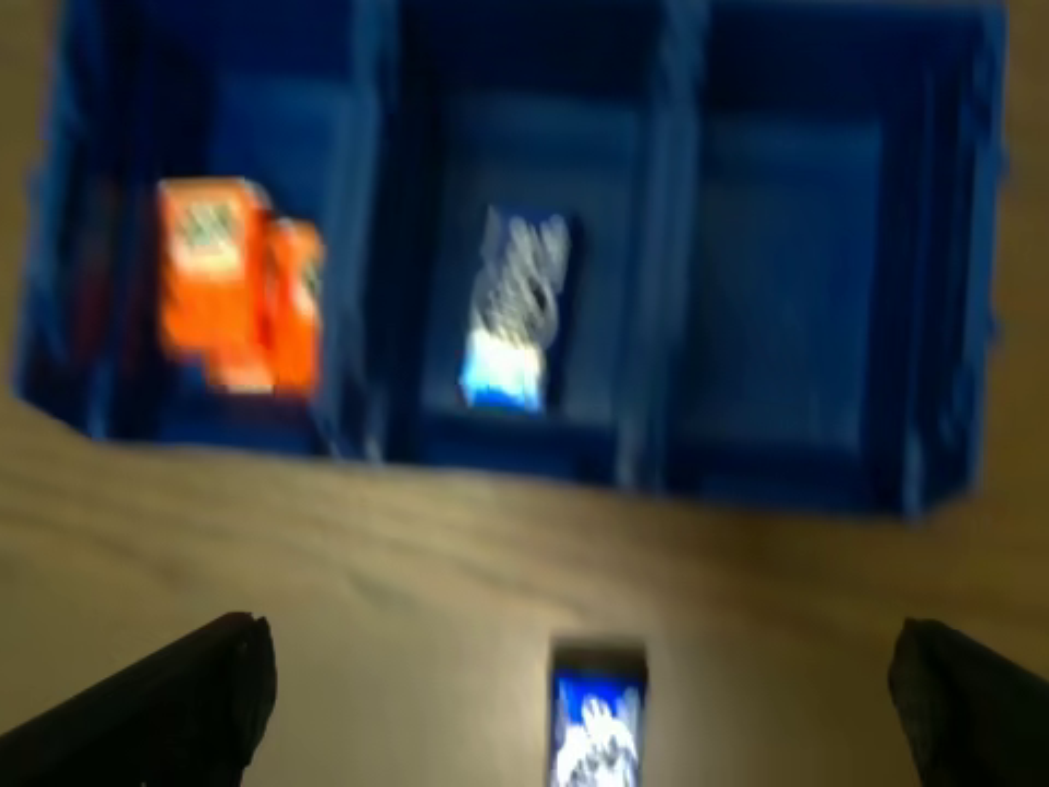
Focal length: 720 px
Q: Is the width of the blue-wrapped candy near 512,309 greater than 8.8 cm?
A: No.
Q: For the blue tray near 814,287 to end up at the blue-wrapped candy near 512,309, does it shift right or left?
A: Left.
